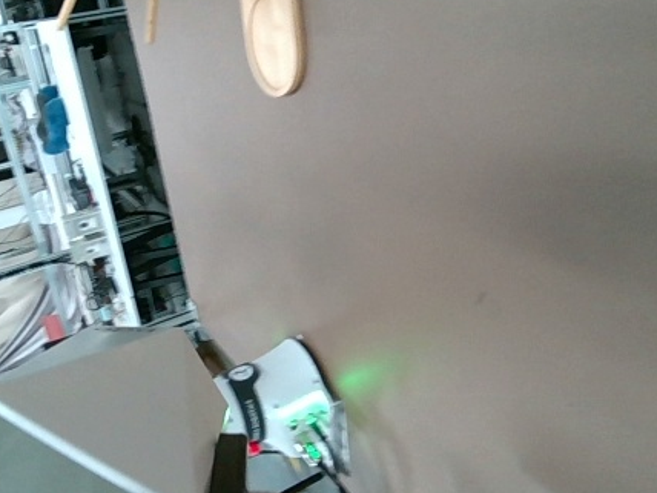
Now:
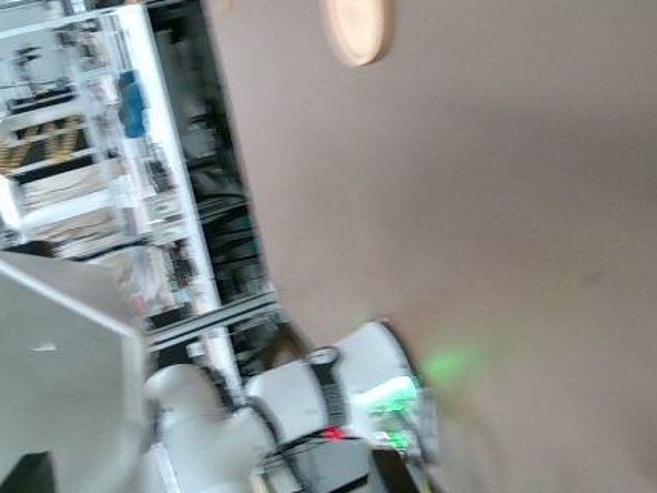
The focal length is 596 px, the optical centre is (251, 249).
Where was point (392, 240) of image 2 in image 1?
[307, 261]
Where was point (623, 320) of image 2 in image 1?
[506, 335]
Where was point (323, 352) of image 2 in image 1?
[241, 369]
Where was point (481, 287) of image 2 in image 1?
[386, 307]
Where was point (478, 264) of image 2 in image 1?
[383, 285]
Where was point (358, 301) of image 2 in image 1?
[276, 319]
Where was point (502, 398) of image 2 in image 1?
[406, 409]
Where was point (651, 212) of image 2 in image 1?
[525, 241]
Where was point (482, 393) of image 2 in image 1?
[389, 405]
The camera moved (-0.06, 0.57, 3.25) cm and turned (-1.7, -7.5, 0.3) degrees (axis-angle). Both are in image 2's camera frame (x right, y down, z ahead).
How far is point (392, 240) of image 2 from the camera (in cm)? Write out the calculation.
Same point in image 1: (307, 261)
Lens distortion: small
With the camera's turn undone = (307, 261) rotated by (1.7, 7.5, -0.3) degrees = (387, 243)
Disparity in x = 387 - 392 = -5 px, too small to triangulate
Depth ~ 92.2 cm
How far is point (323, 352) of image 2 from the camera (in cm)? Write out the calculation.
Same point in image 1: (241, 369)
Lens distortion: small
With the camera's turn undone = (241, 369) rotated by (1.7, 7.5, -0.3) degrees = (320, 351)
Disparity in x = 320 - 323 = -3 px, too small to triangulate
Depth ~ 106.1 cm
